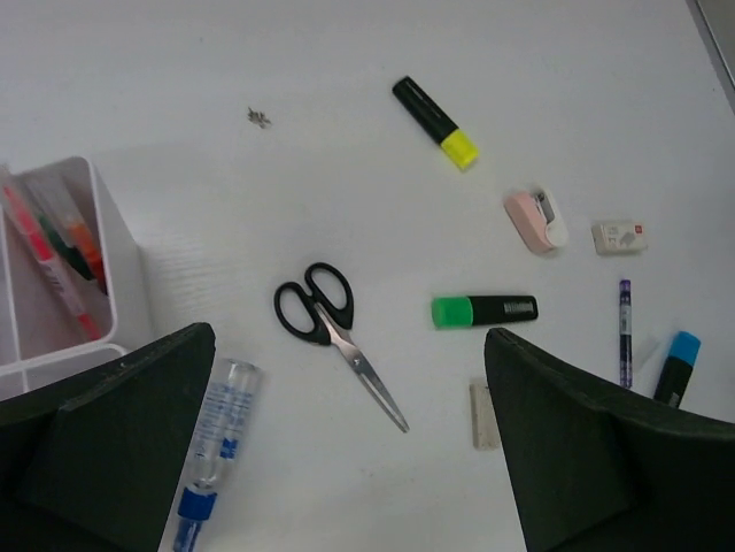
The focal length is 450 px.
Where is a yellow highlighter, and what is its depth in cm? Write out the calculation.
Location: (440, 127)
Edge pixels: (398, 81), (472, 163)
Apparent size = √((472 - 398)² + (163 - 81)²) = 110 px
Real size ≈ 10.5 cm
Depth = focal length · real size / apparent size = 450 · 10.5 / 110 = 43.0 cm
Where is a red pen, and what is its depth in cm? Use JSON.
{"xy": [16, 207], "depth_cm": 22.4}
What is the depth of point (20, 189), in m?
0.220
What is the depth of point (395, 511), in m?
0.351
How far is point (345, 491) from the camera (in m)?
0.344
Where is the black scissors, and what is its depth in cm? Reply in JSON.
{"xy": [333, 322], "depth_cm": 36.6}
